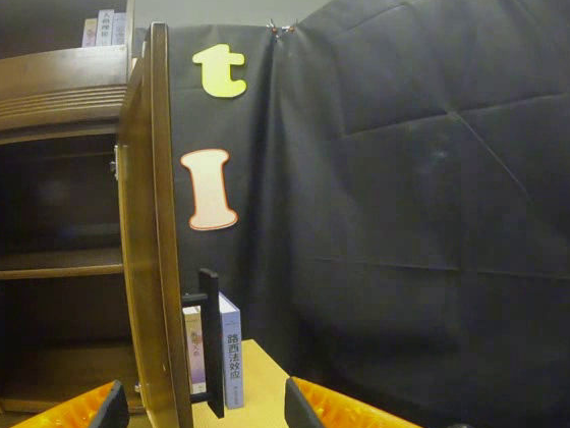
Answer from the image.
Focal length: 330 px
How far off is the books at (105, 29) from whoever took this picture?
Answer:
About 581 mm.
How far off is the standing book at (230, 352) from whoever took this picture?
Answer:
About 552 mm.
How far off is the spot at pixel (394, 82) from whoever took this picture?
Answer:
About 725 mm.
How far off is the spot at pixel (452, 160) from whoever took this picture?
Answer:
About 600 mm.
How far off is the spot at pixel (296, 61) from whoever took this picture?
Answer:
About 1087 mm.
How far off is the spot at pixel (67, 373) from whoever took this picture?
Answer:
About 478 mm.
